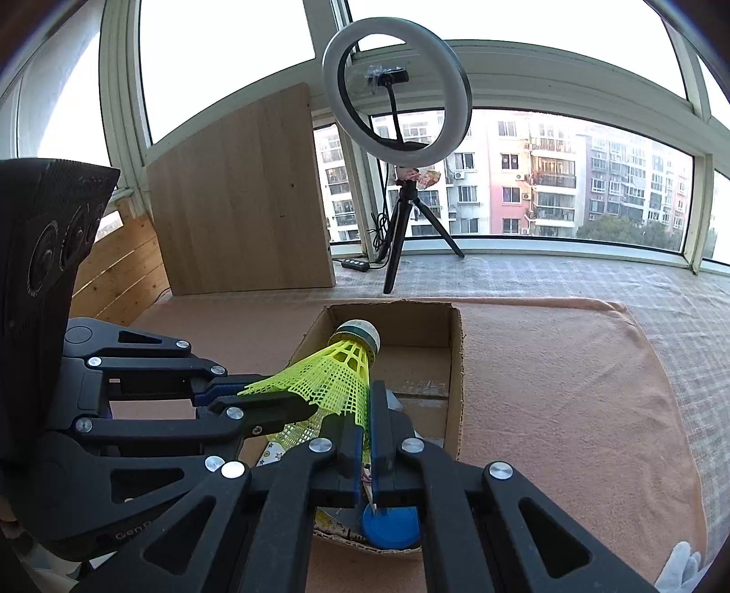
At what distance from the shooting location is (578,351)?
0.943ft

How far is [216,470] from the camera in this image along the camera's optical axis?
6.1 cm

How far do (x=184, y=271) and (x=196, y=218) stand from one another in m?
0.167

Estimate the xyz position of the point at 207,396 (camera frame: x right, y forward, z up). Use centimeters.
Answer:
(-6.9, 10.5, -3.5)

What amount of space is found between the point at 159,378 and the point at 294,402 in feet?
0.208

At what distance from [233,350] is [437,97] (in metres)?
0.566

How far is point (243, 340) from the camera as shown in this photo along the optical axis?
1.465ft

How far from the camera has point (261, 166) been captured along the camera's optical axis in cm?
46.8

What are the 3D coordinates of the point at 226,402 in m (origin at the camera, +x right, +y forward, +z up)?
(-0.055, 0.098, -0.034)

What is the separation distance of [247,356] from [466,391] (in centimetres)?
31.8

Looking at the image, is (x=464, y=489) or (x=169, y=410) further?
(x=169, y=410)

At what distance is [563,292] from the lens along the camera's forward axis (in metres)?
0.397

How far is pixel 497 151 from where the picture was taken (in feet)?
1.504

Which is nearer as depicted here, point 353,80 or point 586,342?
point 586,342

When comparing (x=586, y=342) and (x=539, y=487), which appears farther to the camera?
(x=586, y=342)

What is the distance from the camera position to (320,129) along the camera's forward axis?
0.497 metres

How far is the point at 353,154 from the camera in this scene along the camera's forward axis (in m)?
0.471

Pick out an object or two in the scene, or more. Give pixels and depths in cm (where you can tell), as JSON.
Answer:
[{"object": "tripod", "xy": [408, 192], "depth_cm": 44.8}, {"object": "box", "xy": [456, 365]}, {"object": "shuttlecock", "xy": [336, 369], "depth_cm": 12.4}, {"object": "peach cloth", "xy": [548, 388], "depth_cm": 26.0}, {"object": "blue lid", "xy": [390, 524], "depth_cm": 16.4}, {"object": "wooden board", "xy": [237, 205], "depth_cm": 52.1}]
